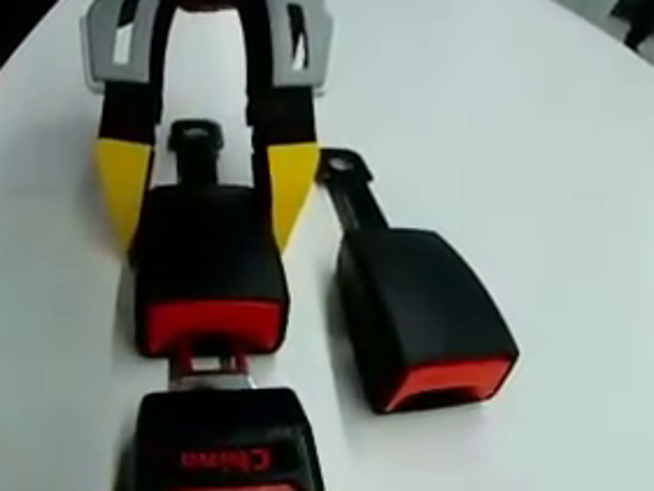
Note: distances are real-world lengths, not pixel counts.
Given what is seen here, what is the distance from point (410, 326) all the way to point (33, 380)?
130mm

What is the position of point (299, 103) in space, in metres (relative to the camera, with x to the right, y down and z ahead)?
(-0.010, -0.057, 0.195)

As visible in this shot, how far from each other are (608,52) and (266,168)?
0.962 m

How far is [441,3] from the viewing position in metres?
0.695

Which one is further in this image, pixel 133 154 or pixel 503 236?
pixel 503 236

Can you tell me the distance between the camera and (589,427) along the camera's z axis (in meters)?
0.184

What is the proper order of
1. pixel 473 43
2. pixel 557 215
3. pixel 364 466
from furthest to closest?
pixel 473 43 → pixel 557 215 → pixel 364 466

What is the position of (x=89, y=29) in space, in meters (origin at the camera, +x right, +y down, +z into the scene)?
(-0.084, -0.083, 0.156)

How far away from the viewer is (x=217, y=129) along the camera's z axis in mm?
275

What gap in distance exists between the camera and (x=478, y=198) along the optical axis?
0.286 m

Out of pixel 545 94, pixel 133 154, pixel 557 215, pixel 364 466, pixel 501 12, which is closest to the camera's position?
pixel 364 466

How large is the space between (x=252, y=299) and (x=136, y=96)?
89mm

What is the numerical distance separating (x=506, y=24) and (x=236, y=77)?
560 mm

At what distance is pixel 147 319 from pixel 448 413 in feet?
0.373

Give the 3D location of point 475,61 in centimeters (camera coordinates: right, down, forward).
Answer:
(16.9, -19.5, 49.4)

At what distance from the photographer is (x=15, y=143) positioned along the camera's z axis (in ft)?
0.775

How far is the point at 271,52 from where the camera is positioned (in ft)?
0.607

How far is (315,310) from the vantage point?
0.645 feet

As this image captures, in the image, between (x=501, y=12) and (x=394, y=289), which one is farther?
(x=501, y=12)

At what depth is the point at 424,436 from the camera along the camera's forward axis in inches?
6.53

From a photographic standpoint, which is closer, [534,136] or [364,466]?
[364,466]

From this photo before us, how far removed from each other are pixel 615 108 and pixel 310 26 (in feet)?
1.710

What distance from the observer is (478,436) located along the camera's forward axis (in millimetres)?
170
